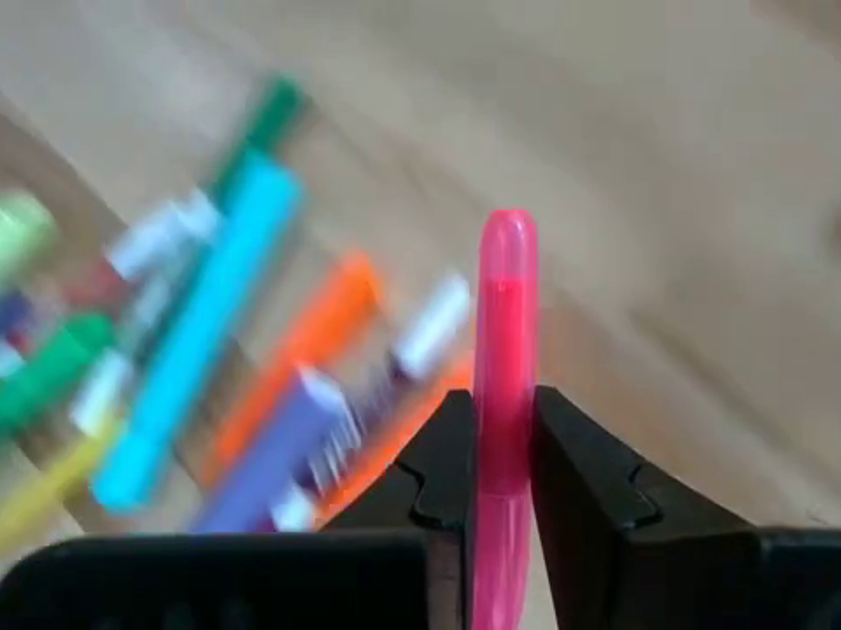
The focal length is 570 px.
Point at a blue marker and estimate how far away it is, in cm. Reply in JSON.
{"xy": [263, 195], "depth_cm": 17.3}
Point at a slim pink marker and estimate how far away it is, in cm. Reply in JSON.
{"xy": [508, 238], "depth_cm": 9.2}
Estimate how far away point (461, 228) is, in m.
0.170
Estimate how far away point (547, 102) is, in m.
0.166
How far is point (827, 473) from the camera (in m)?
0.143
